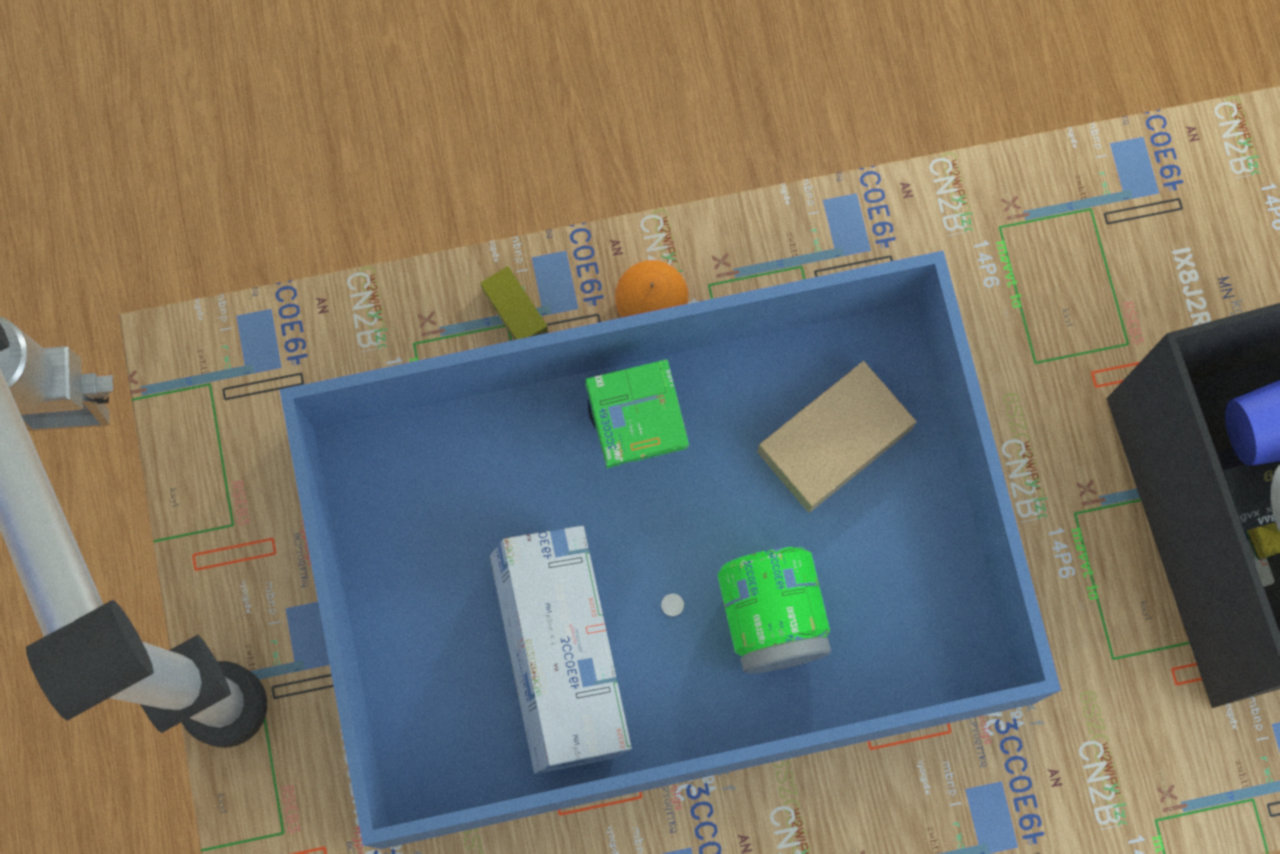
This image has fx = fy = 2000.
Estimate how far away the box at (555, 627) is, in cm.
174.6
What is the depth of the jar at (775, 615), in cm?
172.9
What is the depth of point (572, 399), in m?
1.872
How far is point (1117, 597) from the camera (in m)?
1.832
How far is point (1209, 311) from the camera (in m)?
1.895
